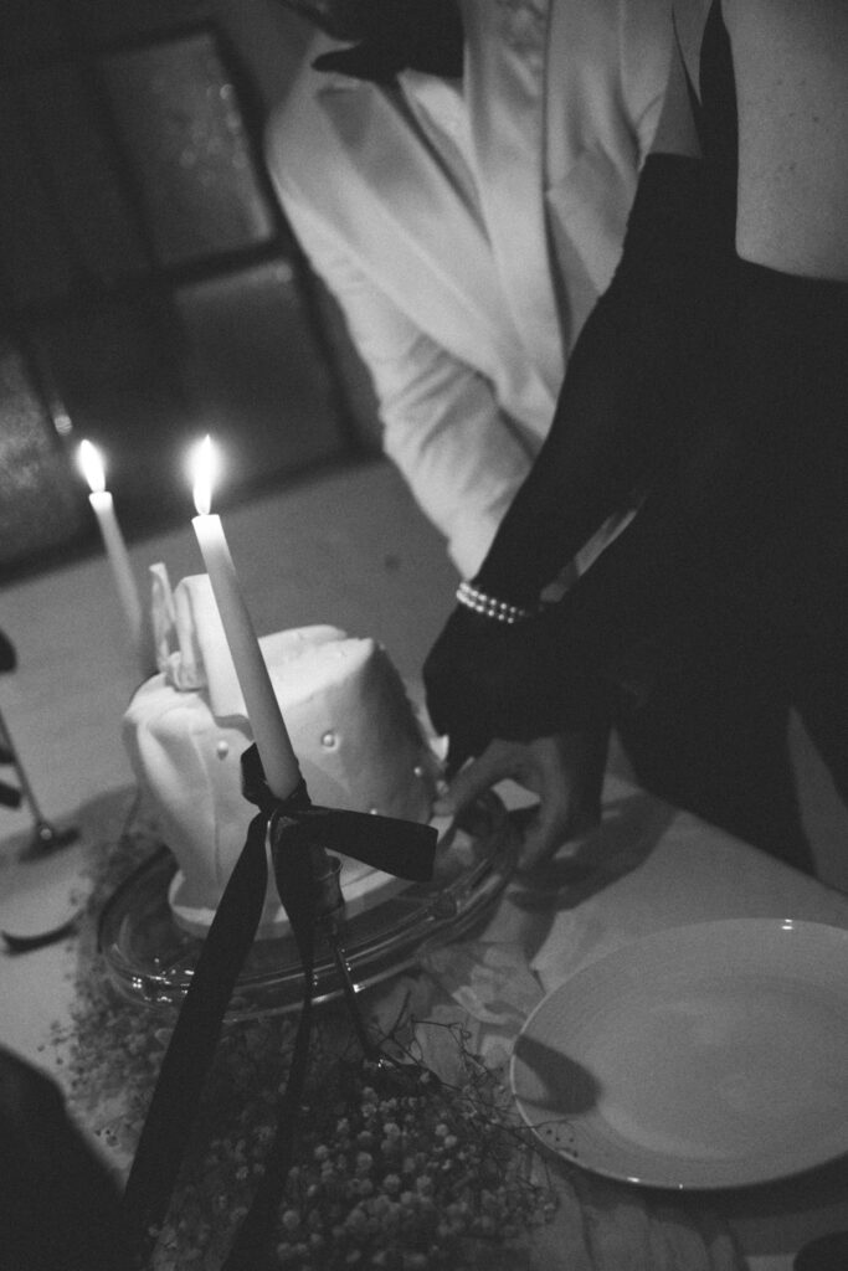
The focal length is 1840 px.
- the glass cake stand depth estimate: 1.24 metres
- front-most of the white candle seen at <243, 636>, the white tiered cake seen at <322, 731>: the white candle
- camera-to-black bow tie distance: 1.65 metres
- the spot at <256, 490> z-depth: 2.51 metres
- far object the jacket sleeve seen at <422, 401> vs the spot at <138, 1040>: the jacket sleeve seen at <422, 401>
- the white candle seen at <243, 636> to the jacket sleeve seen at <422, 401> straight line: 0.93 metres
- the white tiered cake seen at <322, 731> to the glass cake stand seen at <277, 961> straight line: 0.16 metres
